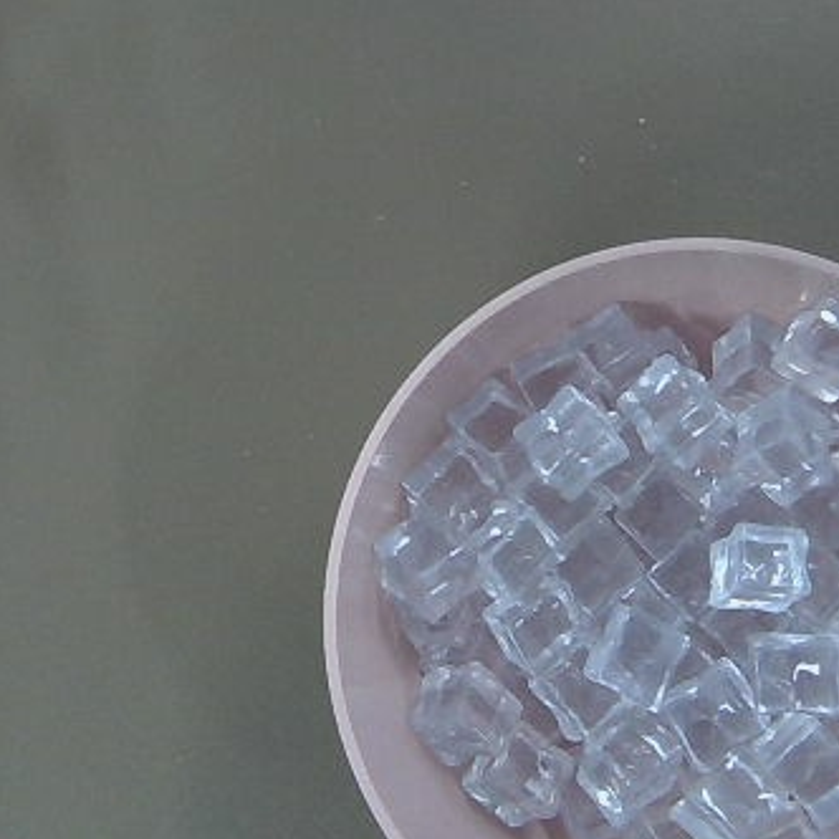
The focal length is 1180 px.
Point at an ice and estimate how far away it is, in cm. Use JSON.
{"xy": [466, 713], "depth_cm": 34.5}
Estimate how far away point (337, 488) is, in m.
0.407
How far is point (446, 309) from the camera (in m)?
0.412
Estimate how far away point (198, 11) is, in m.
0.428
